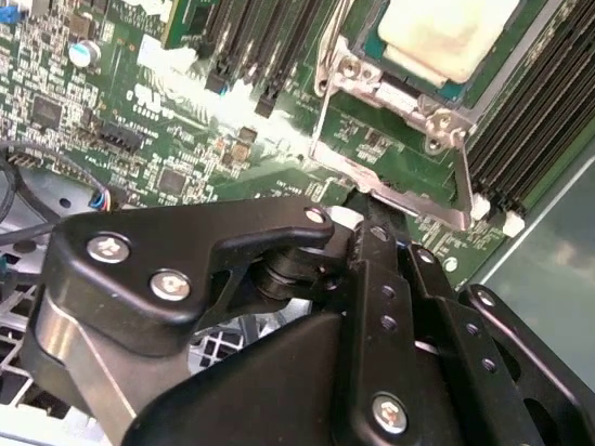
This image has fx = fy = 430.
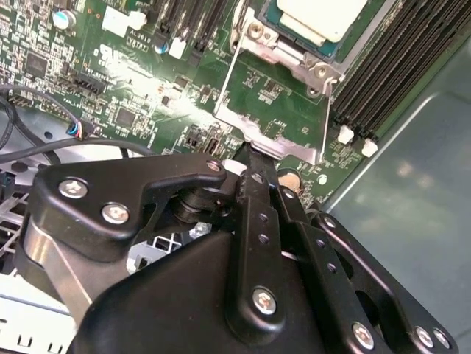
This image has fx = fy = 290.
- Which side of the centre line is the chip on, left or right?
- left
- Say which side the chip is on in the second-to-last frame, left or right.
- left
